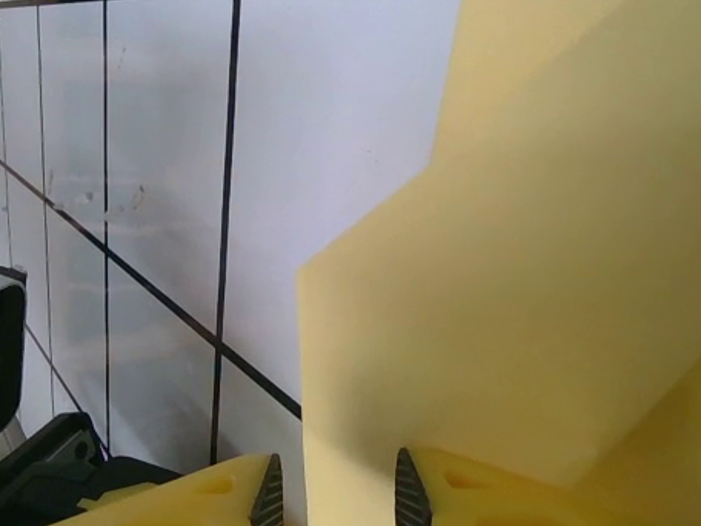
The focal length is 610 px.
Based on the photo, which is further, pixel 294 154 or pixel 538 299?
pixel 294 154

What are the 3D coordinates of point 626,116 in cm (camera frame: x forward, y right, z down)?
(7.6, 3.4, -1.8)

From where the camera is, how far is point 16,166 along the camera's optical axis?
1.218 ft

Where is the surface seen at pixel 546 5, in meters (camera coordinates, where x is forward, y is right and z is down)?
(0.083, 0.027, -0.035)

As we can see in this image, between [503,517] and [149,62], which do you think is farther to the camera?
[149,62]

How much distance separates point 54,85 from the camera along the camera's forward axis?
0.29m

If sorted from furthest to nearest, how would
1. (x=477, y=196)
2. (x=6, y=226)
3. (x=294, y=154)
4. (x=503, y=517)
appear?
(x=6, y=226) > (x=294, y=154) > (x=477, y=196) > (x=503, y=517)

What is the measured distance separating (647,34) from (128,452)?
0.25m

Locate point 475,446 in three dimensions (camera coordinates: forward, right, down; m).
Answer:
(0.096, 0.020, 0.029)

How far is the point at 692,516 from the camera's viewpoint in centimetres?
8.0

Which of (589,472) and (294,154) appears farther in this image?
(294,154)

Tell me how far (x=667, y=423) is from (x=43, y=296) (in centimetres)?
35.0

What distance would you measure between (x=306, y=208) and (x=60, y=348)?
0.25m

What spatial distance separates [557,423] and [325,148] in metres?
0.07

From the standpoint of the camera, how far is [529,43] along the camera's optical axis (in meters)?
0.09

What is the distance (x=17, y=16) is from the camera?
32.8cm

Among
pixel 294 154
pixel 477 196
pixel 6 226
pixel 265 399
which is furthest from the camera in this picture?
pixel 6 226

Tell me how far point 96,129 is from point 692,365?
0.768ft

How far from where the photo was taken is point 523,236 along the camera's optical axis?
8.6 cm

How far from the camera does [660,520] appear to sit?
0.272 feet

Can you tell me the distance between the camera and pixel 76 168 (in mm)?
272

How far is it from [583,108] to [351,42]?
57mm

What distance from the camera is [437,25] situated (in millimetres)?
104
